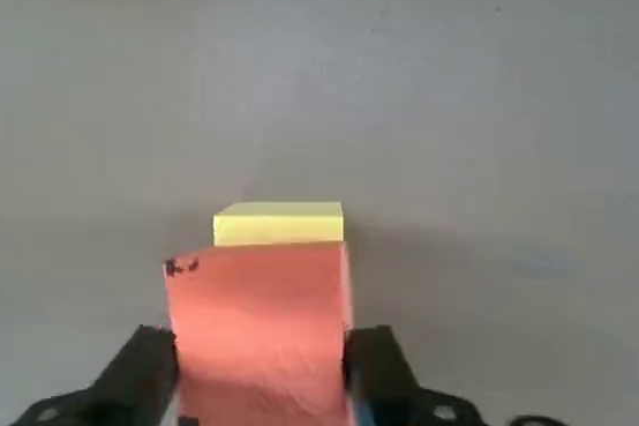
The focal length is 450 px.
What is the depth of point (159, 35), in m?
0.26
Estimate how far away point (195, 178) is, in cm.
26.5
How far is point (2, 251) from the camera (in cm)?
27.8
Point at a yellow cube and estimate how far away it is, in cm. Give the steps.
Pixel: (256, 223)
Endpoints: (213, 223), (343, 223)
Span in the image = 343 - 213 = 130 px
Actual span ~ 6.0 cm
Depth = focal length * actual span / span in the image = 450 * 6.0 / 130 = 20.8 cm
